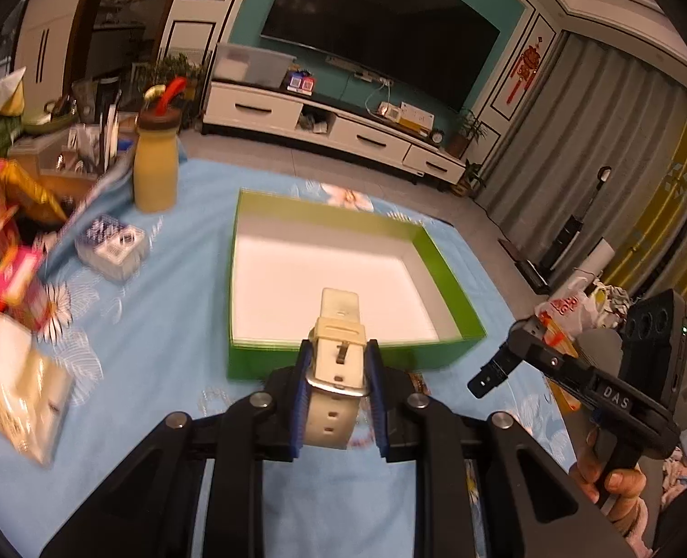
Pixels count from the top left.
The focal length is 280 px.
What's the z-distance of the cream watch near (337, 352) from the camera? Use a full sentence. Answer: Along the camera's viewing axis, the cream watch near (337, 352) is 10.7 cm out.
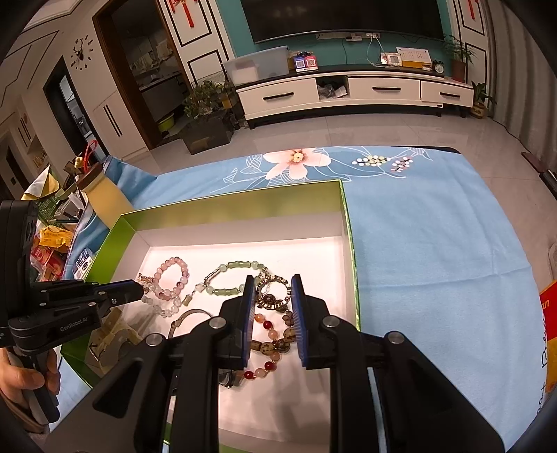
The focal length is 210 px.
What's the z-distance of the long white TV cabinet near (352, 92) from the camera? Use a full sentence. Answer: Along the camera's viewing axis, the long white TV cabinet near (352, 92) is 128.6 cm out.
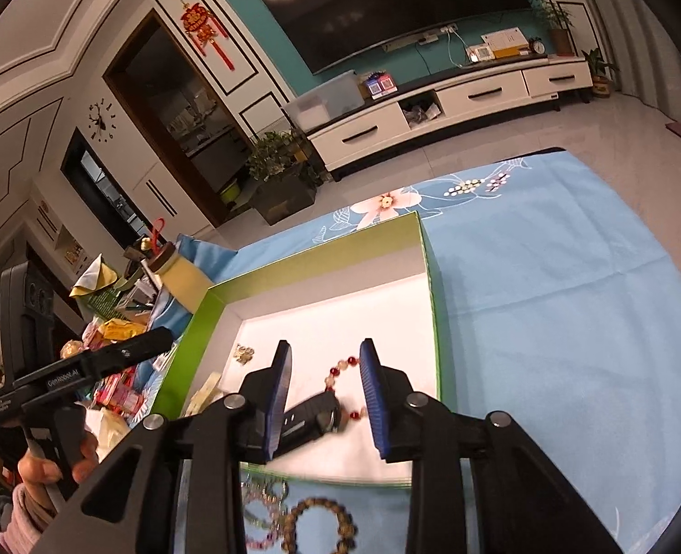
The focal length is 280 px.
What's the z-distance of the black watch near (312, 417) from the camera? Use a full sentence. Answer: Along the camera's viewing axis, the black watch near (312, 417) is 18.9 cm out.
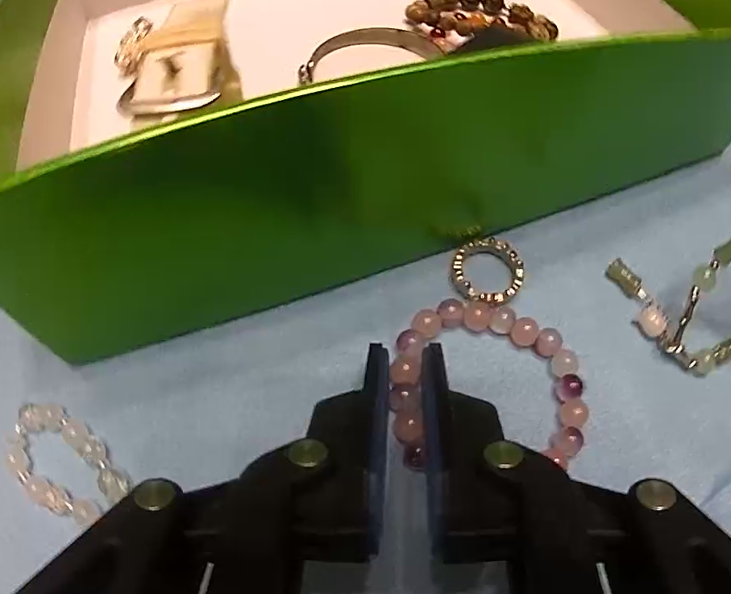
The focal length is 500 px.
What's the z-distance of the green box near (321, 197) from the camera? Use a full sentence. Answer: Along the camera's viewing axis, the green box near (321, 197) is 10.5 cm out.
